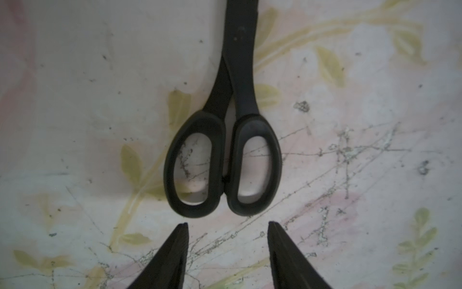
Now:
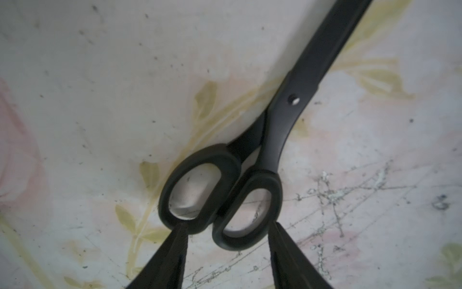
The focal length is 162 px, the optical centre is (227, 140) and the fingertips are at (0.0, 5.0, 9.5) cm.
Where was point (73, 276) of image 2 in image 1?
[30, 249]
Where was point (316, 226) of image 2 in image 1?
[328, 186]
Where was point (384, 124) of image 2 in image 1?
[401, 86]
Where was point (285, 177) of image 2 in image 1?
[314, 128]
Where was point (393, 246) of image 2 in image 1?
[382, 210]
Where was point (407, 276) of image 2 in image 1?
[386, 241]
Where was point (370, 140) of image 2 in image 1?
[388, 99]
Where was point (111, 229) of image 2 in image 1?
[108, 178]
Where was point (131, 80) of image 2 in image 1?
out of view
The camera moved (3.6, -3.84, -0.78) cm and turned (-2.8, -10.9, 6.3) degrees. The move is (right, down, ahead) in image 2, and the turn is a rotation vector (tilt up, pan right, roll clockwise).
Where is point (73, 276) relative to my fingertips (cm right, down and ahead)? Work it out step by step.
In image 1: (30, 249)
Lens distortion: small, but non-square pixels can throw off triangulation
Depth ≈ 15.2 cm
Right of the camera ≈ -14.5 cm
Down from the camera ≈ 11.9 cm
Offset = (right, down, depth) - fingertips = (-14.5, 11.9, 15.2) - (0.0, 5.0, 9.5) = (-14.5, 6.9, 5.7) cm
Between the fingers? no
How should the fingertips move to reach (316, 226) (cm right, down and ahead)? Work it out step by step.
In image 1: (328, 186)
Lens distortion: small
Corrected for the turn = (328, 186) rotated by (2.8, 10.9, -6.3) degrees = (381, 169)
Shift in x = 381 - 316 = 65 px
Pixels from centre = 381 - 227 = 154 px
Depth = (focal length * move right - pixels from centre * move ahead) / shift = (162 * 3.6 - 154 * (-0.78)) / 65 = (583.2 - (-120.12)) / 65 = 703.32 / 65 = 10.8 cm
Right of the camera ≈ 5.9 cm
Down from the camera ≈ 5.4 cm
Offset = (right, down, depth) - fingertips = (5.9, 5.4, 10.8) - (0.0, 5.0, 9.5) = (5.9, 0.4, 1.3) cm
Between the fingers? no
